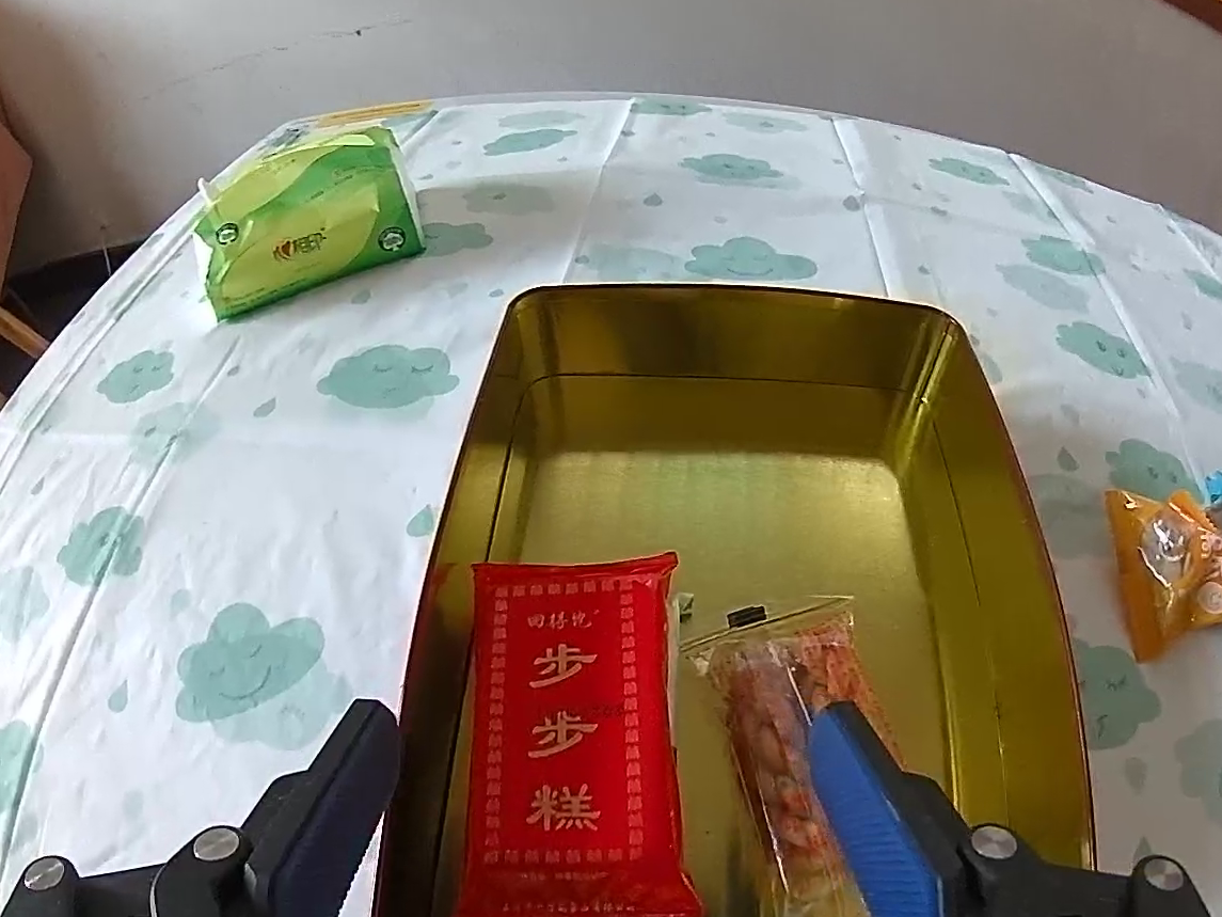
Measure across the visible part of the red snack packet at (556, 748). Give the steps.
True size ≈ 5.2 cm
Endpoints: (471, 753), (670, 742)
Size in the image = √((670 - 471)² + (753 - 742)²) = 199 px
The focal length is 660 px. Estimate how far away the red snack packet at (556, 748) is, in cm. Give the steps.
Depth = focal length × true size / size in the image = 660 × 5.2 / 199 = 17.2 cm
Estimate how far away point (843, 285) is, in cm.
31.0
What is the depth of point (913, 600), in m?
0.212
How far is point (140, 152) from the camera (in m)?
1.195
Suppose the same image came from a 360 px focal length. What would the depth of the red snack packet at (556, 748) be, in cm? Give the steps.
Depth = focal length × true size / size in the image = 360 × 5.2 / 199 = 9.4 cm
